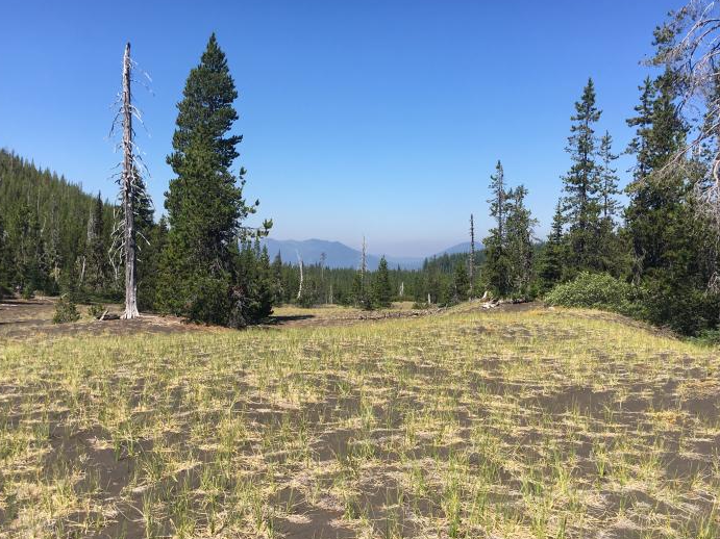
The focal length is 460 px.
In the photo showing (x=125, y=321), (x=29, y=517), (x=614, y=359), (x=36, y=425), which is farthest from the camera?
(x=125, y=321)

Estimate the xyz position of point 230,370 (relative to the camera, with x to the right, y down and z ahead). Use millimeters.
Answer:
(-2790, 2201, 9744)

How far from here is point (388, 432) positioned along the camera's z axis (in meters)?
6.34

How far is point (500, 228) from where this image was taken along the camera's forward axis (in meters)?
56.5

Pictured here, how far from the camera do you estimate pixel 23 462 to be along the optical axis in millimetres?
5176

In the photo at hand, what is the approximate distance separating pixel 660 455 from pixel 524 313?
18.3m

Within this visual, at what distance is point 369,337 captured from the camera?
15166mm

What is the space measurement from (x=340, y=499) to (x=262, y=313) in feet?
79.4

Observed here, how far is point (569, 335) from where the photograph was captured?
50.1 feet

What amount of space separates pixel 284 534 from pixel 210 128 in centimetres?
3110

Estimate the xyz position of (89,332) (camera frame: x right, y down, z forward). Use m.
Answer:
(-10.46, 2.45, 17.39)

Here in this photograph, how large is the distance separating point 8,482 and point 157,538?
2.24 metres

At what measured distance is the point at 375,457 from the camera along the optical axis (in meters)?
5.48

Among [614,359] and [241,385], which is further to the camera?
[614,359]

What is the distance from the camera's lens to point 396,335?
51.5 ft

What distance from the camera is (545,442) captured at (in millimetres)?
5987

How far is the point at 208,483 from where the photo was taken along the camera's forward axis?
462 cm

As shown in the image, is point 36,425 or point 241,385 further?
point 241,385

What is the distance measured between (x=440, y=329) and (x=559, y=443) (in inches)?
446

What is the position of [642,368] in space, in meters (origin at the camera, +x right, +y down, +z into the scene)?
(6.36, 2.25, 10.31)

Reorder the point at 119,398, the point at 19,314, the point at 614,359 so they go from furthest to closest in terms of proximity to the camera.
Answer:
the point at 19,314, the point at 614,359, the point at 119,398

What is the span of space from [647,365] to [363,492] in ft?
29.2

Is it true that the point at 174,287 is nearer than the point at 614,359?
No
